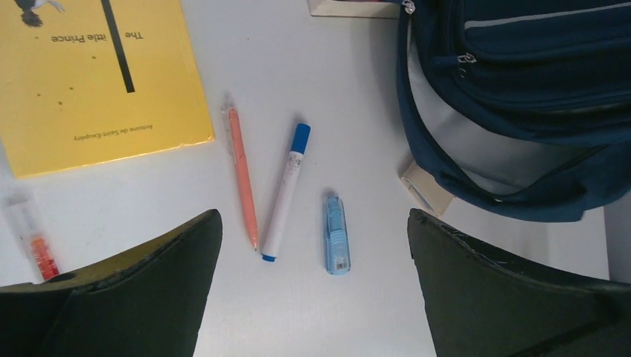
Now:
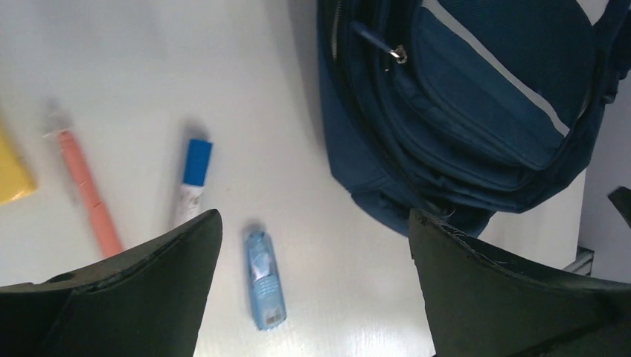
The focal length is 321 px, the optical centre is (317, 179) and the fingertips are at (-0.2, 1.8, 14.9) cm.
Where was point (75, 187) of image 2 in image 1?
[232, 143]
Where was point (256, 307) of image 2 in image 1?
[329, 253]
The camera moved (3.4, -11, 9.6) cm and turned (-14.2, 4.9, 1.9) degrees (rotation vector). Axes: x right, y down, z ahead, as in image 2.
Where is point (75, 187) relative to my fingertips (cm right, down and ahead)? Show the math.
In image 1: (232, 143)
Lens distortion: small
With the camera's turn undone = (232, 143) rotated by (14.2, -4.9, -1.9) degrees = (193, 60)
Disparity in y = 60 - 187 = -127 px
Pixels from centre = 60 - 179 = -119 px
Depth = (focal length · move down - pixels from centre · move ahead) / disparity = (321 · (-11) - (-119) · 9.6) / (-127) = (-3531 - (-1142.4)) / (-127) = -2388.6 / (-127) = 18.8 cm
Right of the camera ≈ -14.4 cm
Down from the camera ≈ 0.4 cm
From the fingertips = (right, down, depth) - fingertips = (-14.4, 0.4, 18.8) - (-0.2, 1.8, 14.9) = (-14.2, -1.4, 3.9) cm
Would the fingertips close on that exact spot? no
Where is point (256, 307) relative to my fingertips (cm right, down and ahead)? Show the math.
In image 1: (329, 253)
Lens distortion: small
With the camera's turn undone = (329, 253) rotated by (14.2, -4.9, -1.9) degrees = (303, 172)
Disparity in y = 172 - 307 = -135 px
Pixels from centre = 172 - 179 = -7 px
Depth = (focal length · move down - pixels from centre · move ahead) / disparity = (321 · (-11) - (-7) · 9.6) / (-135) = (-3531 - (-67.2)) / (-135) = -3463.8 / (-135) = 25.7 cm
Right of the camera = (x - centre x) · depth / focal length = (256 - 317) · 25.7 / 321 = -4.9 cm
Down from the camera = (y - centre y) · depth / focal length = (307 - 179) · 25.7 / 321 = 10.2 cm
From the fingertips = (right, down, depth) - fingertips = (-4.9, 10.2, 25.7) - (-0.2, 1.8, 14.9) = (-4.7, 8.4, 10.8) cm
Would the fingertips close on that exact spot? no
